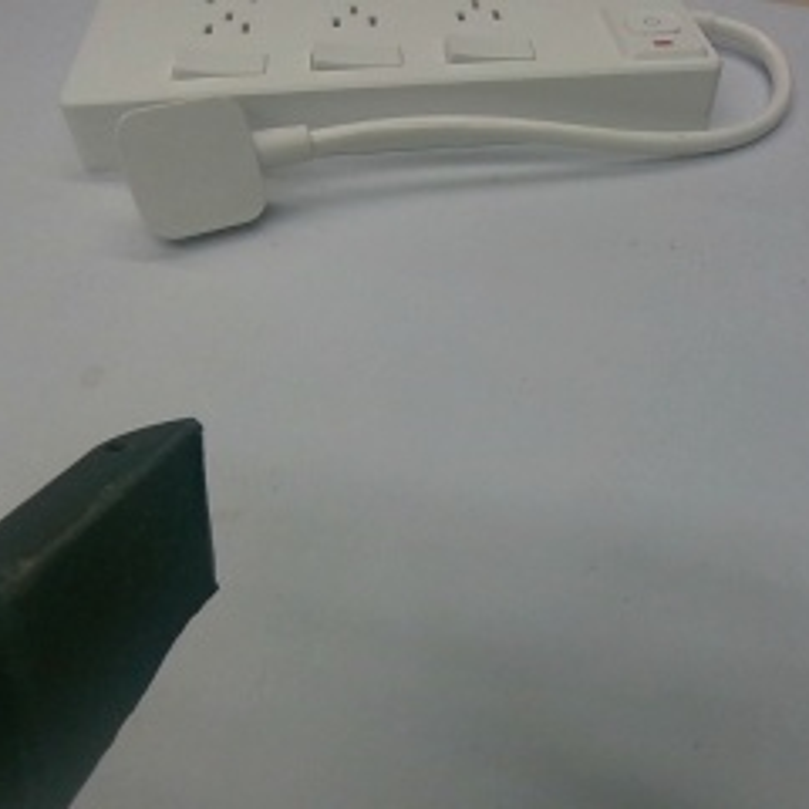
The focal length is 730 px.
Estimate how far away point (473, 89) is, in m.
0.236
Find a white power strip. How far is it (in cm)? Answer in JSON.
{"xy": [456, 85], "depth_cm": 23.5}
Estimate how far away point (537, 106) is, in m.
0.243
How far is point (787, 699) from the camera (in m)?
0.139
